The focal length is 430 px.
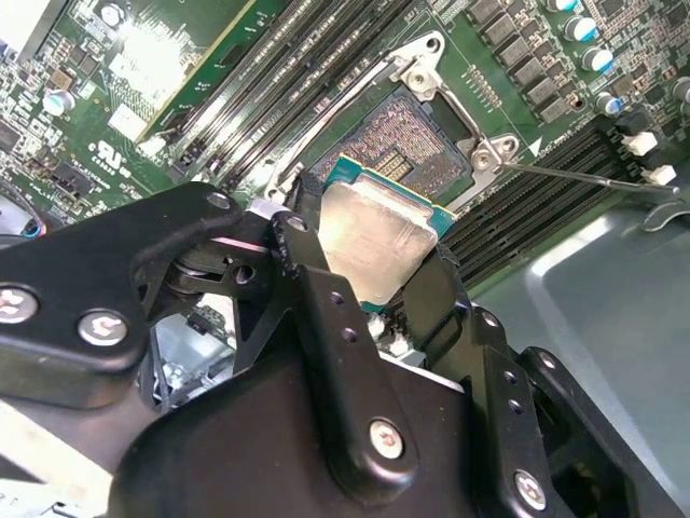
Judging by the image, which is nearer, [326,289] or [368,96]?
[326,289]

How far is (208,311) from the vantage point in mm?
244

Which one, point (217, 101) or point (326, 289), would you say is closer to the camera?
point (326, 289)

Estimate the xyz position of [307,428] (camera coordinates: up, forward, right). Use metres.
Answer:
(-0.026, 0.065, -0.005)

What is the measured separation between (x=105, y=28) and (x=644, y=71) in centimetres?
21.8

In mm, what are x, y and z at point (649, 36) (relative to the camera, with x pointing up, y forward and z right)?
(87, 167, 121)

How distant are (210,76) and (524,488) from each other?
157mm

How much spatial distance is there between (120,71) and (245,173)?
64 millimetres

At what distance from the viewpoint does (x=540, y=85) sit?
0.17 m

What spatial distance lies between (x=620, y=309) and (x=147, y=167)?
0.22 metres

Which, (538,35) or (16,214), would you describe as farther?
(16,214)

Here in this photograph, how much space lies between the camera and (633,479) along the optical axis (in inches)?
3.30

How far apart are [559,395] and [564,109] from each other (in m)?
0.13

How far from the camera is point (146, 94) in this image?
0.18m

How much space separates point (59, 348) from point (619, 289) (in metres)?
0.20

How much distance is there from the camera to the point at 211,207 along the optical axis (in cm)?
10.0

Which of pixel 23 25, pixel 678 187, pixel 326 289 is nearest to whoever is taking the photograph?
pixel 326 289

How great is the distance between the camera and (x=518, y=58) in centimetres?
16.6

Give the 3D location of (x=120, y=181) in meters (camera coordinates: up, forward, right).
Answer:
(0.035, 0.200, -0.105)

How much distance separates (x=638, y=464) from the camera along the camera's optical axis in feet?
0.29

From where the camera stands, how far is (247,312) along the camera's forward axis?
107 mm

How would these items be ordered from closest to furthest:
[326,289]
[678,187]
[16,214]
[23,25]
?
[326,289]
[23,25]
[678,187]
[16,214]

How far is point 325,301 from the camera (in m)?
0.08
